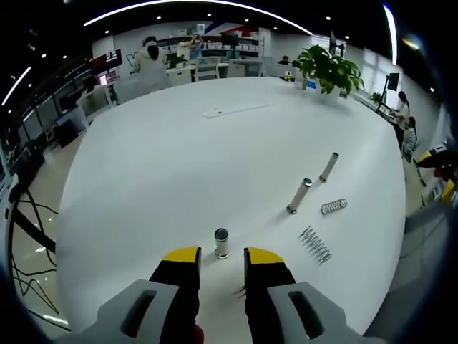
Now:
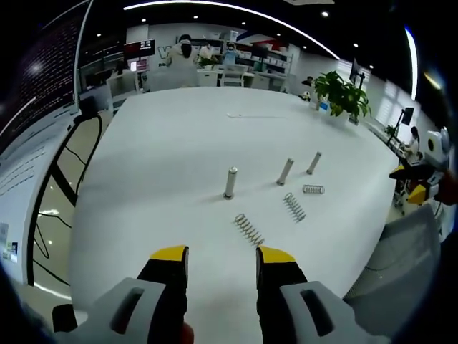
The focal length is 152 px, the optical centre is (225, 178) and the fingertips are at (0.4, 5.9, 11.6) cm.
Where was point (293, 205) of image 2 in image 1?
[313, 242]
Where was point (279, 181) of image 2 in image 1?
[291, 207]
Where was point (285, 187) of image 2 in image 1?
[299, 213]
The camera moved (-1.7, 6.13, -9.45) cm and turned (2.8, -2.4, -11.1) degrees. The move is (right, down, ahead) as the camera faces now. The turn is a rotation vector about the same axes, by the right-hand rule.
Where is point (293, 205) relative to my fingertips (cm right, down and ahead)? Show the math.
In image 1: (313, 242)
Lens distortion: too large to triangulate
Depth ~ 24.9 cm
Right of the camera ~ 12.1 cm
Down from the camera ~ 4.7 cm
Offset = (right, down, depth) - fingertips = (12.1, 4.7, 24.9) - (0.4, 5.9, 11.6) = (11.7, -1.2, 13.3) cm
Between the fingers? no
